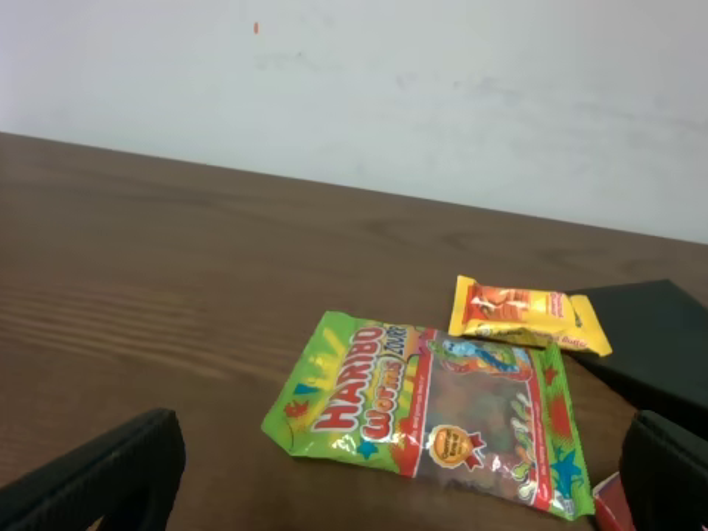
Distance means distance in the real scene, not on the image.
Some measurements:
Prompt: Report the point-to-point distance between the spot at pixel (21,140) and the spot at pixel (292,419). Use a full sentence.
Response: distance from the spot at pixel (21,140) to the spot at pixel (292,419) is roughly 57.5 centimeters

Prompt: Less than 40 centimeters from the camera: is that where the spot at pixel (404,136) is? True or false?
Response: False.

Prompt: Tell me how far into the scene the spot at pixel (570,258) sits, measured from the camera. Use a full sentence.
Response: Seen from the camera, the spot at pixel (570,258) lies at a depth of 51.1 centimeters.

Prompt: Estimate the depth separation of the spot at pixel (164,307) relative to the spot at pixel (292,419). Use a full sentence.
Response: Relative to the camera, the spot at pixel (164,307) is deeper than the spot at pixel (292,419) by 9.0 centimeters.

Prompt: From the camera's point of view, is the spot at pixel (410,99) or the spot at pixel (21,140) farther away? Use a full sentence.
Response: In terms of distance to the camera, between the spot at pixel (21,140) and the spot at pixel (410,99) the larger belongs to the spot at pixel (21,140).

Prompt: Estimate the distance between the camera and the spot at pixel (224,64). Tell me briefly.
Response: The spot at pixel (224,64) sits 56.7 centimeters from the camera.

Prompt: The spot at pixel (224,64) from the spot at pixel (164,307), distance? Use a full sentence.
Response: The spot at pixel (224,64) and the spot at pixel (164,307) sit about 32.2 centimeters from each other.

